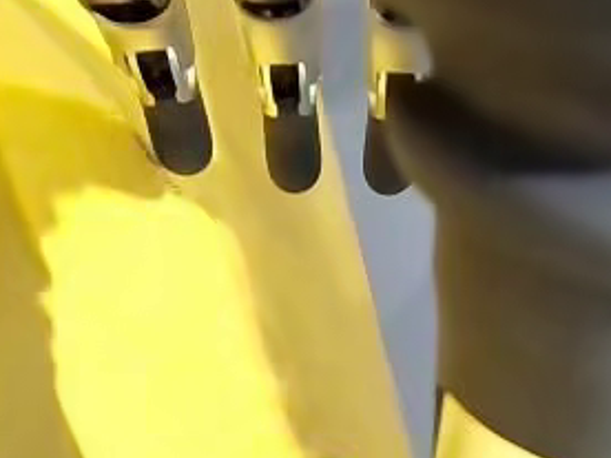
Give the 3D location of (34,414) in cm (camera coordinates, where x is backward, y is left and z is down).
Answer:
(-11.7, 4.6, 3.2)

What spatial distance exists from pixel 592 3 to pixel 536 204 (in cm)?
1.3

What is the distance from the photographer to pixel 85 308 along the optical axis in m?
0.136

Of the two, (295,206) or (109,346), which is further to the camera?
(295,206)

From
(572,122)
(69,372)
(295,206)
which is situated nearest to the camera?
(572,122)

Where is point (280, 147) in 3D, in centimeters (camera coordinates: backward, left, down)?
(-16.0, 0.5, -1.8)

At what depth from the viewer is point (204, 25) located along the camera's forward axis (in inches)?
8.58

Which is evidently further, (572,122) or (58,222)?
(58,222)

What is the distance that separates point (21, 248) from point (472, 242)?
0.100 meters

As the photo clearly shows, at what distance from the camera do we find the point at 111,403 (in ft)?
0.433

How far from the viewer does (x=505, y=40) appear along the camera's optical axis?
48 millimetres

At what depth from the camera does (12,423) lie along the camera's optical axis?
113 millimetres

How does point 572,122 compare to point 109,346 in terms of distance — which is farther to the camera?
point 109,346

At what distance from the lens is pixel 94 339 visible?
0.135 metres

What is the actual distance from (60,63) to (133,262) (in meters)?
0.043

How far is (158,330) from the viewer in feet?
0.496

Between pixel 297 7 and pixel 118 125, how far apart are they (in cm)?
5.5

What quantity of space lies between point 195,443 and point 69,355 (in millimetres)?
37

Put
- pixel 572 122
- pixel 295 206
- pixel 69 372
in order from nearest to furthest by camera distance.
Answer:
1. pixel 572 122
2. pixel 69 372
3. pixel 295 206

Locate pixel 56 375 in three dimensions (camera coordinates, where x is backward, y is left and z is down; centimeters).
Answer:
(-12.4, 4.5, 2.7)

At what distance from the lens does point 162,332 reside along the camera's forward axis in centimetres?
15.2

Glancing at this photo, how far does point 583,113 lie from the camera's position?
4.6 cm

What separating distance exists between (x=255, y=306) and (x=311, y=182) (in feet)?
0.129
